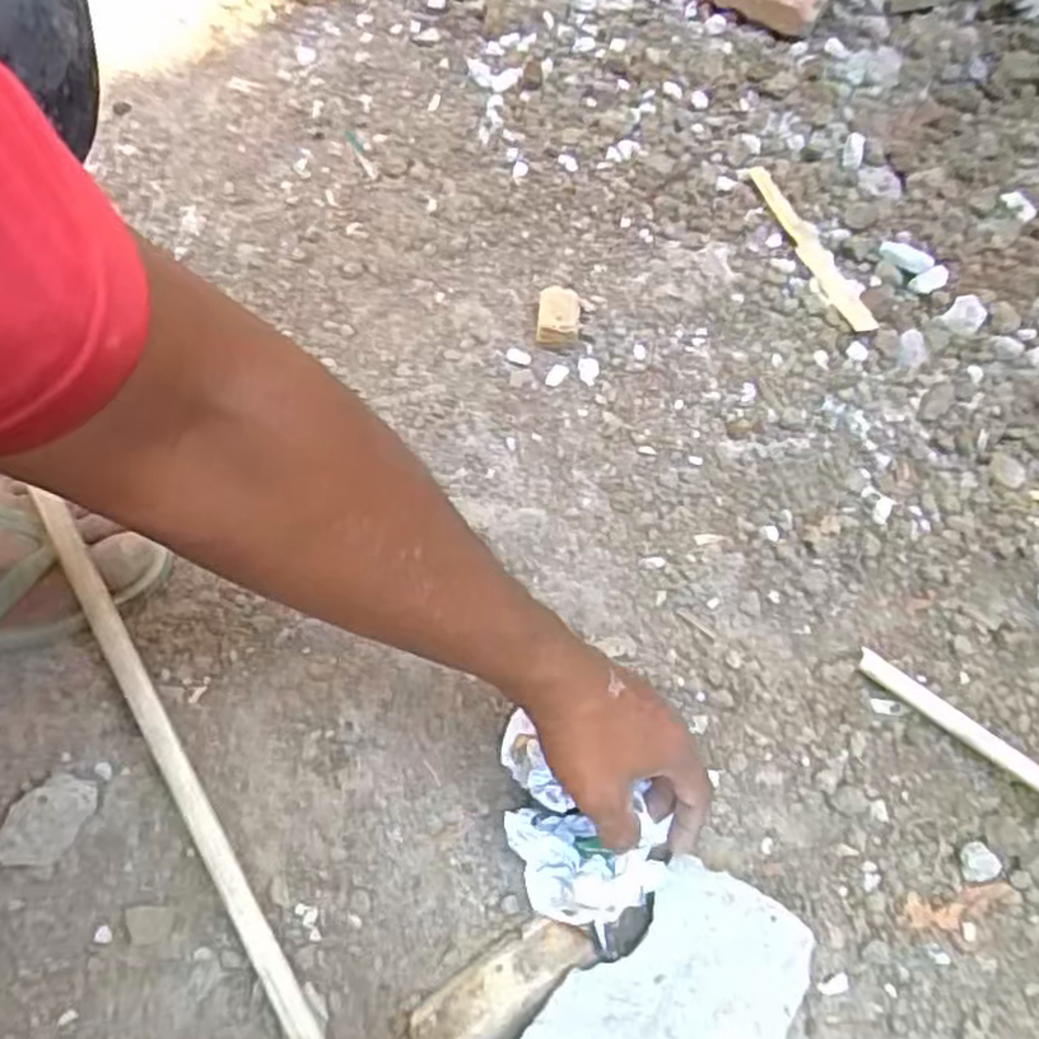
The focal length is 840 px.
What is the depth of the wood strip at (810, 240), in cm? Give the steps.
Edge pixels: (750, 168), (867, 332)
Actual size ≈ 18.3 cm
Apparent size = √((867 - 750)² + (332 - 168)²) = 201 px
Depth = focal length × actual size / apparent size = 840 × 18.3 / 201 = 76.5 cm
